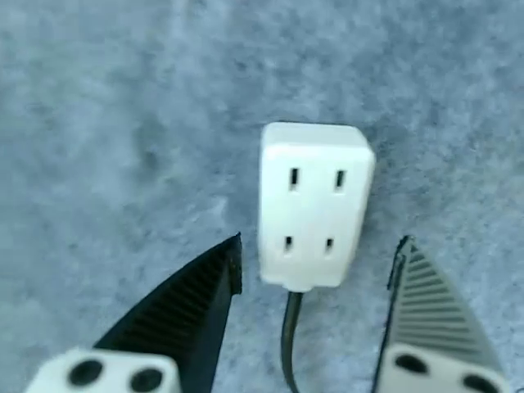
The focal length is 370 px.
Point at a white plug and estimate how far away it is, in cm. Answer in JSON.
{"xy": [317, 167], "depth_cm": 9.6}
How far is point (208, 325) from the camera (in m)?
0.093
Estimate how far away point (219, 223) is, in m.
0.124
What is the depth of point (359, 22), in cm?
9.4
